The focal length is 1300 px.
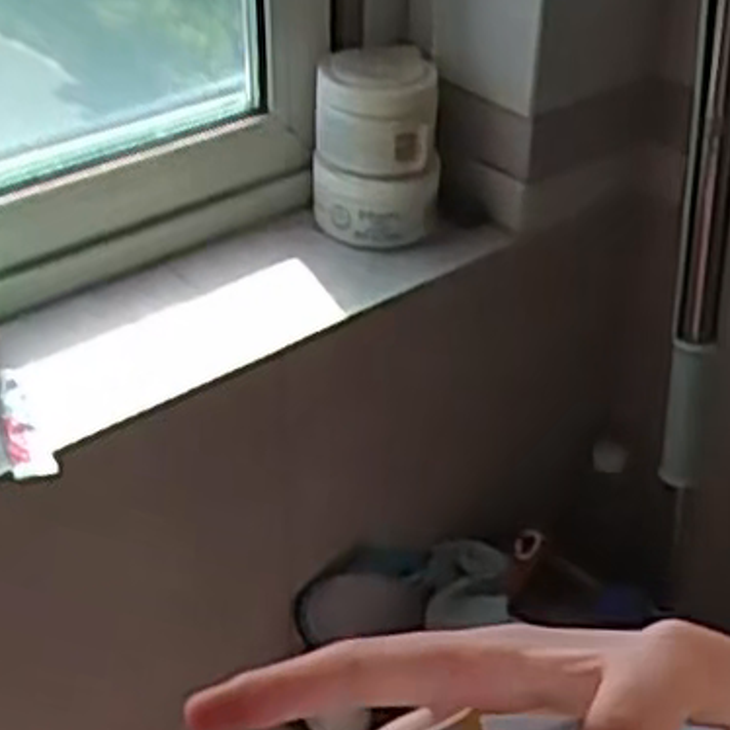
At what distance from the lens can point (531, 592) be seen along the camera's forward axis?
3.685ft

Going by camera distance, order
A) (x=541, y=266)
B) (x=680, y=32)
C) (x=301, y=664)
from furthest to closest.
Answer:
(x=680, y=32), (x=541, y=266), (x=301, y=664)

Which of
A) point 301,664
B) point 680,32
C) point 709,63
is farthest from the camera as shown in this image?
point 680,32

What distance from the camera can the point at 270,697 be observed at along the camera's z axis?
0.323m

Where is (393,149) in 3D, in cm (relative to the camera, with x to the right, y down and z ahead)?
(2.2, -15.2, 96.3)

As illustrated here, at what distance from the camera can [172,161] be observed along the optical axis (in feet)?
3.176

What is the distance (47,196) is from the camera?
0.919 metres

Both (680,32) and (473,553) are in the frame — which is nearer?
(473,553)

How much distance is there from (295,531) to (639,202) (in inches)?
15.17

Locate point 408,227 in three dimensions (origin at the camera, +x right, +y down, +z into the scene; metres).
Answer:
(0.034, -0.102, 1.001)

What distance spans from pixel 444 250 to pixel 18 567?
0.390 metres

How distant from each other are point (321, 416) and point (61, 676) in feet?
0.888

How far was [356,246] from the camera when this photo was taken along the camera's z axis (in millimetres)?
1010

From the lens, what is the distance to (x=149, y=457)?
3.037 ft

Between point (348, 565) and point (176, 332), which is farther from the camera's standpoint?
point (348, 565)

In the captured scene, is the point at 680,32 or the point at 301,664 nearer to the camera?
the point at 301,664

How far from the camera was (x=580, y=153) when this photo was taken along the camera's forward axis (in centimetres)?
102.8

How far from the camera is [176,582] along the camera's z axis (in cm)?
97.5

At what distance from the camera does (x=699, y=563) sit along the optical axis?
3.565 feet

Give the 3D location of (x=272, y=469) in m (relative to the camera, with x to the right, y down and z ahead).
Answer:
(-0.068, 0.078, 0.976)

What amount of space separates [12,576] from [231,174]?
0.333 m

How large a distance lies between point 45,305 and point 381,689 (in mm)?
643

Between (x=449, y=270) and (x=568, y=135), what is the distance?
0.449 ft
